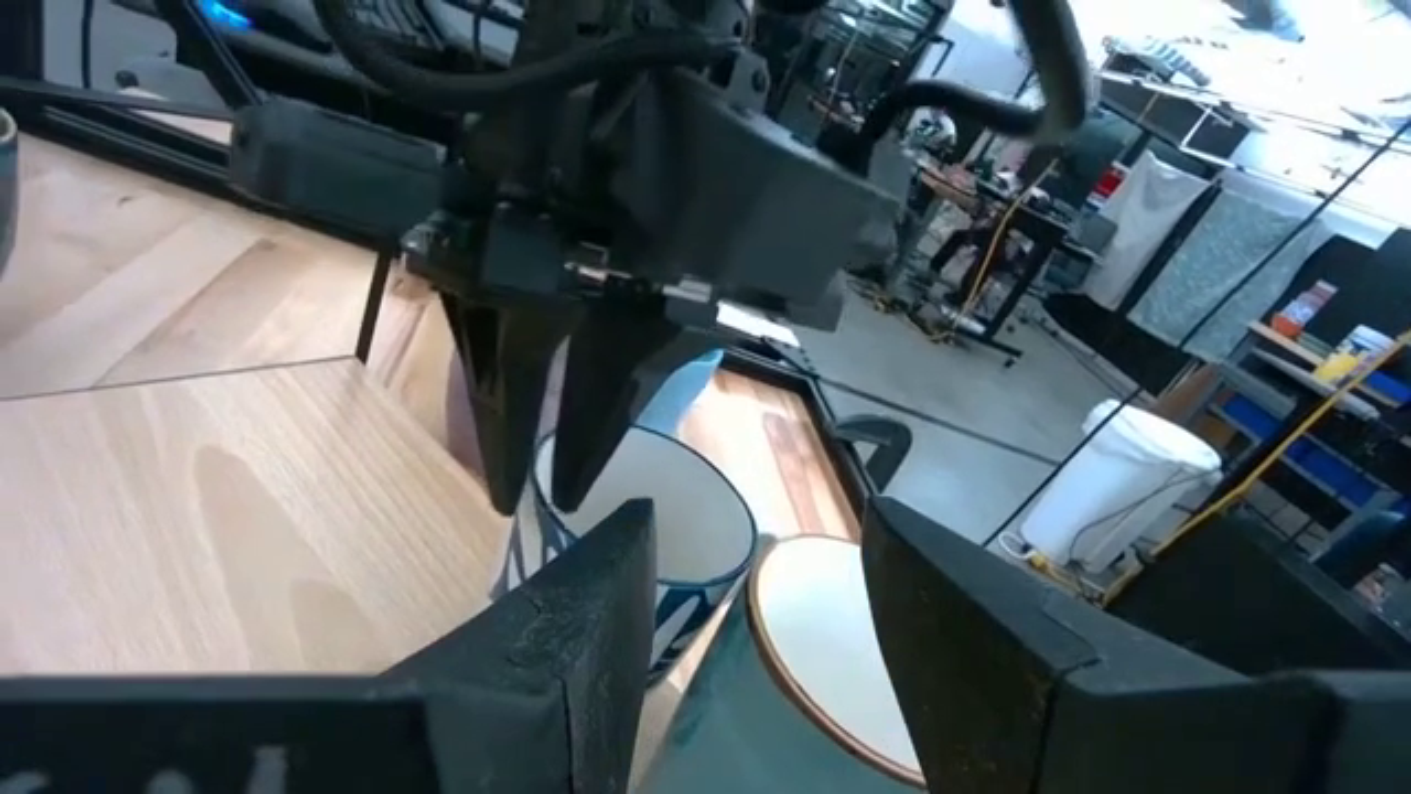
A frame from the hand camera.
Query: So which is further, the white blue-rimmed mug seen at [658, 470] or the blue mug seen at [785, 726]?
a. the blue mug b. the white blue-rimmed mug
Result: b
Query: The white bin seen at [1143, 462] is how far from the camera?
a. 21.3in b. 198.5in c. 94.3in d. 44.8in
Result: c
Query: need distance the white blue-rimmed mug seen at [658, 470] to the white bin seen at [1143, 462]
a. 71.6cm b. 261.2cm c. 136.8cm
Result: b
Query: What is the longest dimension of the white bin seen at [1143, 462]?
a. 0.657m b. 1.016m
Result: a
